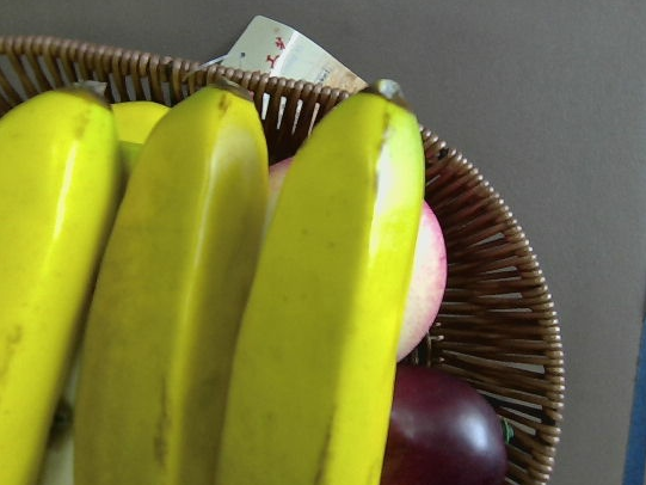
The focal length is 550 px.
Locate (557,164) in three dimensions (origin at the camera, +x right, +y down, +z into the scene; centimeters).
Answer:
(10.7, -3.6, 25.1)

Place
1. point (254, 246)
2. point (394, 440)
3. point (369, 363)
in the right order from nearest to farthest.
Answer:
1. point (369, 363)
2. point (254, 246)
3. point (394, 440)

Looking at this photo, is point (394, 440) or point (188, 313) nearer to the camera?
point (188, 313)

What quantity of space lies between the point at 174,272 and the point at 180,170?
1.10 inches

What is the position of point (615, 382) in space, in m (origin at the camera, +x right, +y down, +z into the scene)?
(0.135, 0.065, 0.255)

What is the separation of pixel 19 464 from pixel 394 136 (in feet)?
0.407

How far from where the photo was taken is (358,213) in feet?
0.428

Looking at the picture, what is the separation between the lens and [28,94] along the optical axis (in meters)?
0.212

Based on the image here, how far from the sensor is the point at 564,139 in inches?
9.85

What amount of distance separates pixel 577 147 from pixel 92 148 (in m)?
0.206

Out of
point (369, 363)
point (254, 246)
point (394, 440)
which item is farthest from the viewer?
point (394, 440)

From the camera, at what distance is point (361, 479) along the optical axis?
0.432 ft

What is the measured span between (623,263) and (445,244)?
0.093 meters

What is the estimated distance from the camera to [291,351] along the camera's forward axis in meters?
0.129

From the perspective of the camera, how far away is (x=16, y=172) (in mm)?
139

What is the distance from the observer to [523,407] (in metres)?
0.216

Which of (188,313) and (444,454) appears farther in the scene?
(444,454)

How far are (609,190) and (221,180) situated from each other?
0.623ft

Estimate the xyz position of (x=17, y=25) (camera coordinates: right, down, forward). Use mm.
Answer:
(-134, -95, 241)

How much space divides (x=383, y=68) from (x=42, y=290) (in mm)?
172

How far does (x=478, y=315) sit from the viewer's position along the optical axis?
22.8 centimetres

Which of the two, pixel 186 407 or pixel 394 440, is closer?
pixel 186 407

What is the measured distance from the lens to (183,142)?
5.92 inches
